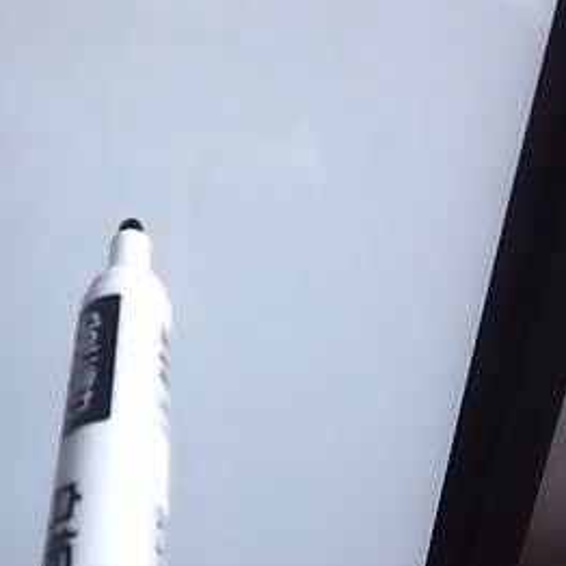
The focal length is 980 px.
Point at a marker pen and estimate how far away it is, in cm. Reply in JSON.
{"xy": [100, 562], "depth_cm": 10.4}
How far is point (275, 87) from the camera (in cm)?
39.4
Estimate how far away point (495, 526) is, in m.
0.454
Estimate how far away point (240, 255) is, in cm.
42.6
